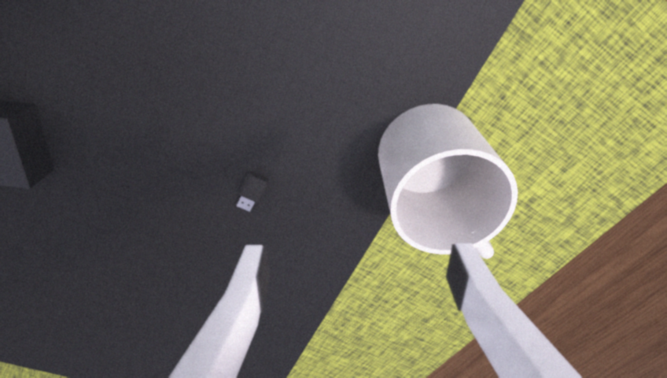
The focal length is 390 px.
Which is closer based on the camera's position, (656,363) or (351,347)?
(351,347)

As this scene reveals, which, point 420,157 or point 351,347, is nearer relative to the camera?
point 420,157

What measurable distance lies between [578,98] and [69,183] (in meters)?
0.398

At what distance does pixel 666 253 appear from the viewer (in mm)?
1306

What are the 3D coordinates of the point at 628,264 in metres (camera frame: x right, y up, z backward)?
(1.002, -0.258, -1.333)

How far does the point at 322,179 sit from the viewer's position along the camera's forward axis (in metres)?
0.317

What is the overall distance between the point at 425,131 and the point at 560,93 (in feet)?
0.377

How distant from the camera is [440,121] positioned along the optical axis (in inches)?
10.06

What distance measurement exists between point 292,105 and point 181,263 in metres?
0.188

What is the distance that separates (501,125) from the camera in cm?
29.5

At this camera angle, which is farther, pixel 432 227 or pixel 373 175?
pixel 373 175

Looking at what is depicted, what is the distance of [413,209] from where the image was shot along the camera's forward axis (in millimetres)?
294

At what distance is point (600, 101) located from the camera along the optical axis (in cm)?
28.5

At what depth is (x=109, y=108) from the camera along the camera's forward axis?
0.286 m

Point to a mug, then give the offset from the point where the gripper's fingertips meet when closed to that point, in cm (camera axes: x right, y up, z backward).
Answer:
(446, 183), offset (8.2, 2.8, -18.4)

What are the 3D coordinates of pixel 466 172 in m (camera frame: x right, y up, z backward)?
(0.104, 0.013, -0.308)

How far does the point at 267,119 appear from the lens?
0.952 feet

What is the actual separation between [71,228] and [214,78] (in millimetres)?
195
